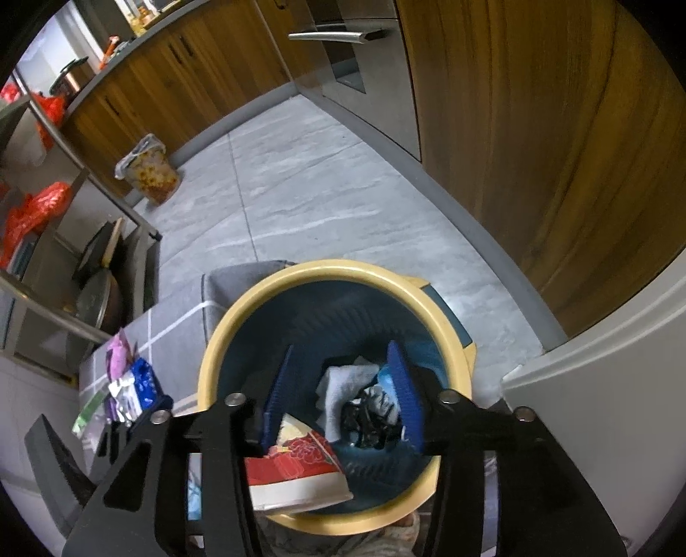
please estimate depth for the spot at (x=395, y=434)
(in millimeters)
Depth: 346 millimeters.

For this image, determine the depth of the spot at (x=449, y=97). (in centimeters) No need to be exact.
The camera is 28 centimeters from the spot at (x=449, y=97).

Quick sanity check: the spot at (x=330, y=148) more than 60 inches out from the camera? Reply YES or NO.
NO

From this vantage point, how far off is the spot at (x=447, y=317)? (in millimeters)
204 millimeters from the camera.

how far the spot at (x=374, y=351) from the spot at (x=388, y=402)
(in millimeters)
~89 millimeters

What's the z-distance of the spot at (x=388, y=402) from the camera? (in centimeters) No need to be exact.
It's 37 centimeters away.

